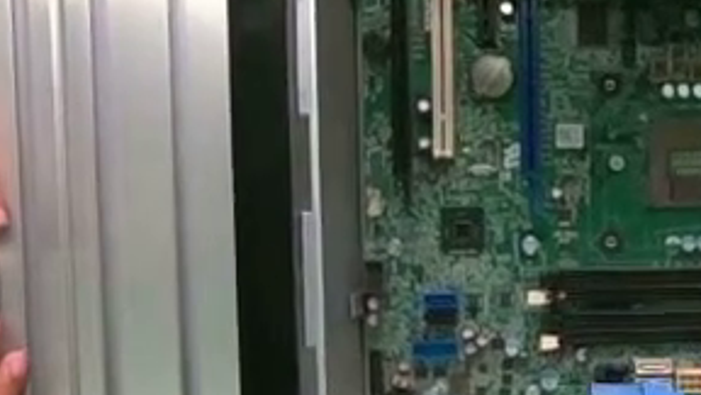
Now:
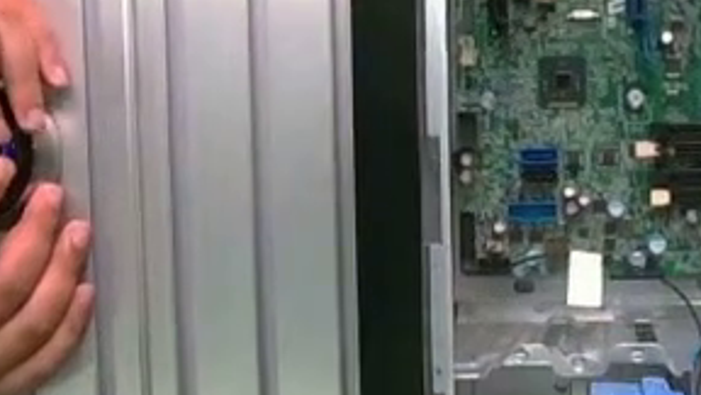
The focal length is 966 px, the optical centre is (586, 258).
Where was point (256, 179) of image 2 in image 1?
[182, 312]
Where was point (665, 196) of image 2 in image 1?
[554, 341]
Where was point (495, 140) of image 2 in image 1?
[401, 283]
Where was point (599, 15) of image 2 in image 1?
[496, 169]
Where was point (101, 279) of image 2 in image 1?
out of view
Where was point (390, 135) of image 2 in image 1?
[271, 348]
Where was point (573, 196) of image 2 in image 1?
[472, 337]
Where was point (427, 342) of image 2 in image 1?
out of view
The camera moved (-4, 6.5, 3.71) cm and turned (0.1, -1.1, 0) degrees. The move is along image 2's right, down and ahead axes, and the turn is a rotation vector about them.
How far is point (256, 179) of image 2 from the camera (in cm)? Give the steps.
In image 1: (182, 312)
Lens distortion: small
Without the rotation = (182, 312) rotated by (-0.1, 1.1, 0) degrees = (204, 313)
Shift in y = 313 - 179 = 134 px
Pixels from centre = 313 - 258 = 55 px
Depth = (focal length * move down - pixels from centre * move ahead) / shift = (966 * 6.5 - 55 * 3.71) / 134 = (6279 - 204.05) / 134 = 6074.95 / 134 = 45.3 cm
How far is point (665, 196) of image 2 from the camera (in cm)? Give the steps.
In image 1: (554, 341)
Lens distortion: small
Without the rotation = (554, 341) rotated by (-0.1, 1.1, 0) degrees = (573, 343)
Shift in y = 343 - 196 = 147 px
Pixels from centre = 343 - 258 = 85 px
Depth = (focal length * move down - pixels from centre * move ahead) / shift = (966 * 6.5 - 85 * 3.71) / 147 = (6279 - 315.35) / 147 = 5963.65 / 147 = 40.6 cm
